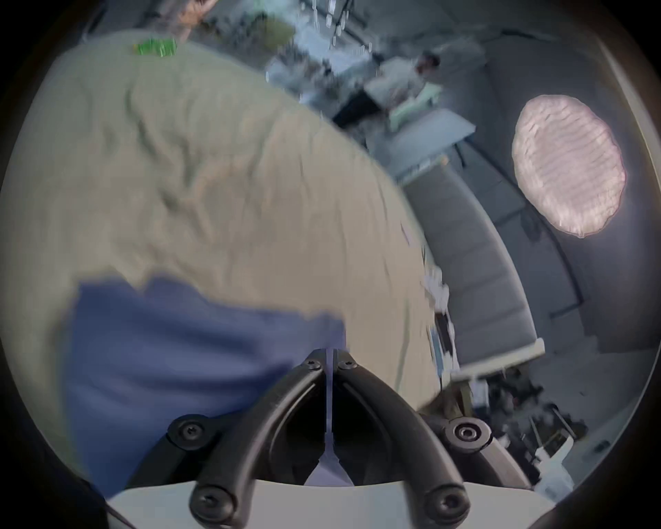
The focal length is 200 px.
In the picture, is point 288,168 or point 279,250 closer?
point 279,250

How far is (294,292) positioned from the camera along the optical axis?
219 mm

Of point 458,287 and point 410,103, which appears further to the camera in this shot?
point 410,103

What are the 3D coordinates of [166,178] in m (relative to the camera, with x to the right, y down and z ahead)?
(-0.176, -0.093, 0.148)

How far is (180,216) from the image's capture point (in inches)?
5.95

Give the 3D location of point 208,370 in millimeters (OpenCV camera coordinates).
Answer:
(-91, 78, 113)

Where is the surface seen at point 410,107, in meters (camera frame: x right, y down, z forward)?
(1.503, -2.992, 2.739)

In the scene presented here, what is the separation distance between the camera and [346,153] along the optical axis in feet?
2.070

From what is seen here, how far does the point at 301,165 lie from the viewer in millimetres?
359

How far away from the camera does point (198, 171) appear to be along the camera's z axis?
183mm

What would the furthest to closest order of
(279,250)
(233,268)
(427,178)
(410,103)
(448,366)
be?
(410,103) → (427,178) → (448,366) → (279,250) → (233,268)

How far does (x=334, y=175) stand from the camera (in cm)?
45.1

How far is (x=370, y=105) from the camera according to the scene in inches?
92.79

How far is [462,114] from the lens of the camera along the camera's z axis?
15.510ft

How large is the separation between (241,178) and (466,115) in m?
8.764

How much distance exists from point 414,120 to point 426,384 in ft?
14.188

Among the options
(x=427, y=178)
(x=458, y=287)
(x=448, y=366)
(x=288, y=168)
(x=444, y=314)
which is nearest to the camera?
(x=288, y=168)

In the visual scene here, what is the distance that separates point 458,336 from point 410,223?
53.7 centimetres

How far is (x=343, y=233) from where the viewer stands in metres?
0.355

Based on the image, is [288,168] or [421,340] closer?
[288,168]

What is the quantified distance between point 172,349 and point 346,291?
231 mm

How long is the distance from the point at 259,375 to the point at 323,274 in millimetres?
157

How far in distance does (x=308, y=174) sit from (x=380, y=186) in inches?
18.27
